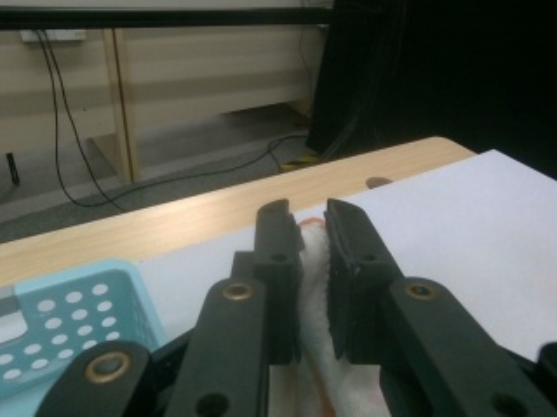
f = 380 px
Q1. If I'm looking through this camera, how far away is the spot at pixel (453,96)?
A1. 4.1 ft

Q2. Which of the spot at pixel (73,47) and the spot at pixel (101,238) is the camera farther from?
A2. The spot at pixel (73,47)

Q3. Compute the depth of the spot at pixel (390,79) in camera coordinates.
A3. 4.8 ft

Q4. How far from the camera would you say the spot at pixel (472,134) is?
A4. 4.0 ft

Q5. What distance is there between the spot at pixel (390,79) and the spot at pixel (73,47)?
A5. 3.6 ft

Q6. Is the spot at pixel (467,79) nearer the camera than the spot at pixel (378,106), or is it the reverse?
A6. The spot at pixel (467,79)

